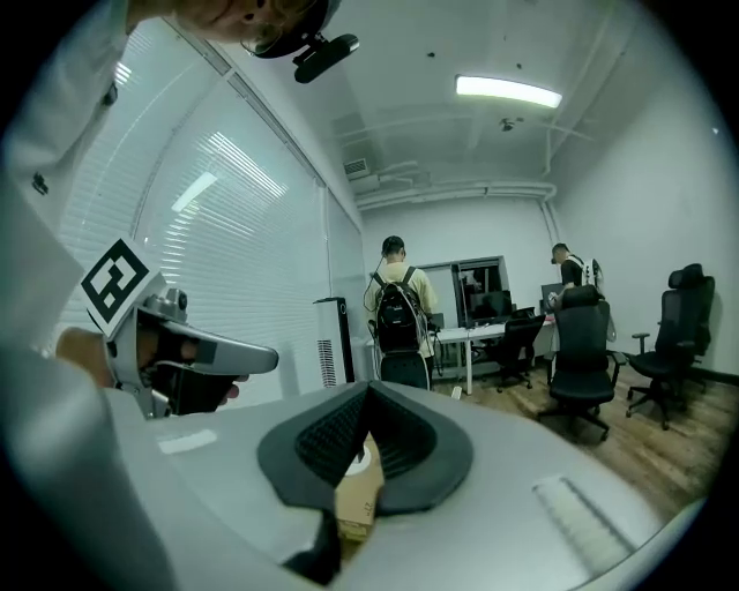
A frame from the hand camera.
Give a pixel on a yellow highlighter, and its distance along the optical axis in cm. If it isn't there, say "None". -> None
